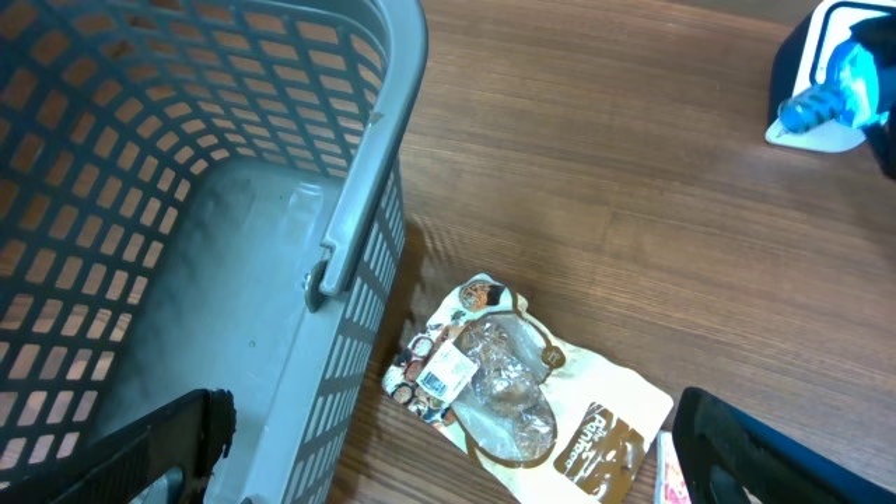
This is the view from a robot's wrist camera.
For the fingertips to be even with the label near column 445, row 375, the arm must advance 26 cm.
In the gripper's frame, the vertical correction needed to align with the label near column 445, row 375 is 21 cm down.
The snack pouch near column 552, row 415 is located 34 cm from the end effector's fingertips.
